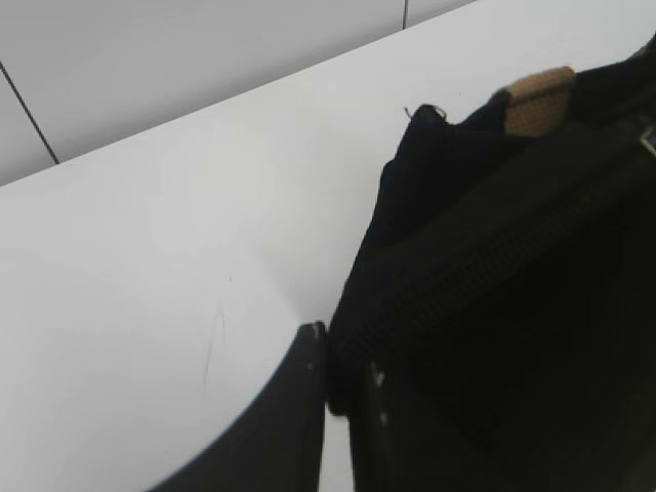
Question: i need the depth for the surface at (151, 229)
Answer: About 373 mm from the camera.

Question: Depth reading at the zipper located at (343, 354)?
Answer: About 98 mm from the camera.

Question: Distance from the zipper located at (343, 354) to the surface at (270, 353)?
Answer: Roughly 221 mm in a straight line.

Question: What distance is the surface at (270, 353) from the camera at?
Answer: The camera is 309 mm from the surface at (270, 353).

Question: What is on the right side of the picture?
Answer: A black fabric item, perhaps a pouch

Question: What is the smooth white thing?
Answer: It is a flat surface, likely a tabletop.

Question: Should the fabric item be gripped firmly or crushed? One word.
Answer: Firmly

